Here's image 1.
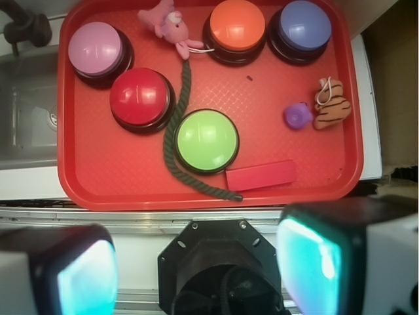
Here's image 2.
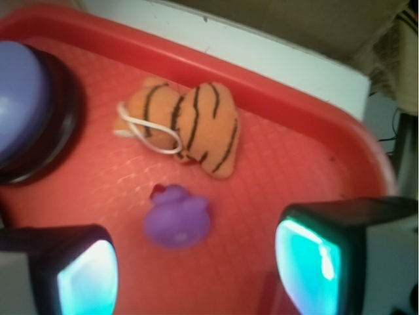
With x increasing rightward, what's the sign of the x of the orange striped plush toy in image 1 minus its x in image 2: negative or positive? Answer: positive
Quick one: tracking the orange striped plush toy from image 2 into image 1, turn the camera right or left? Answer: right
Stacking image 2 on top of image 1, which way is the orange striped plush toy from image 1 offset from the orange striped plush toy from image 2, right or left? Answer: right
